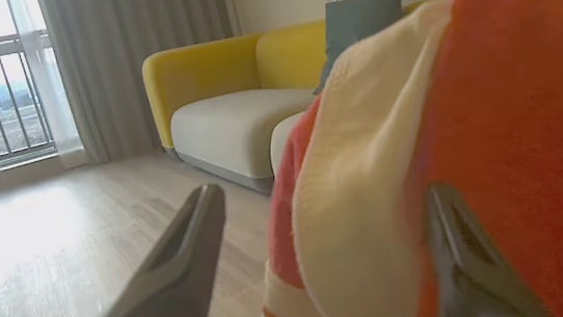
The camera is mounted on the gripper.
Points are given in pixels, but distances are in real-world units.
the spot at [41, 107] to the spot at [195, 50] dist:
4.0 feet
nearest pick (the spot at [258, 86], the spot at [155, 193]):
the spot at [155, 193]
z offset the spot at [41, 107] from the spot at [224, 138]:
4.0 feet
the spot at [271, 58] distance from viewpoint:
9.3 feet
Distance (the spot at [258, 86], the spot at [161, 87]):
1.7 feet
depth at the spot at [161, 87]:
9.4 feet
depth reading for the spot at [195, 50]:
9.4 feet
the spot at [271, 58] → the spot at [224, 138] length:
2.7 feet
